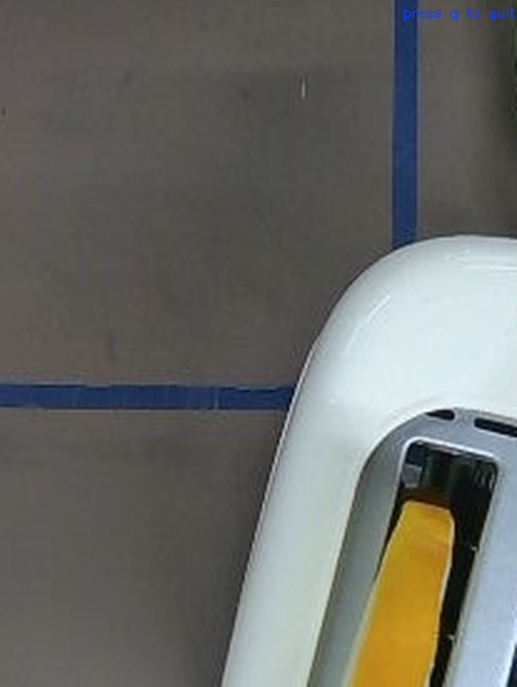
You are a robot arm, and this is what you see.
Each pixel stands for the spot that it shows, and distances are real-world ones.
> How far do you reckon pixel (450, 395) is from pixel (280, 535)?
2.4 in
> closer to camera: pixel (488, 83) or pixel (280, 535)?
pixel (280, 535)
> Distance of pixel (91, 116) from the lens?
19.0 in
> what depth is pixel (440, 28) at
19.2 in
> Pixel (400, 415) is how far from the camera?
12.3 in
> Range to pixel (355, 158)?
19.0 in
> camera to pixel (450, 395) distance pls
12.3 in
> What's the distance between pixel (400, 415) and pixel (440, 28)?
9.1 in
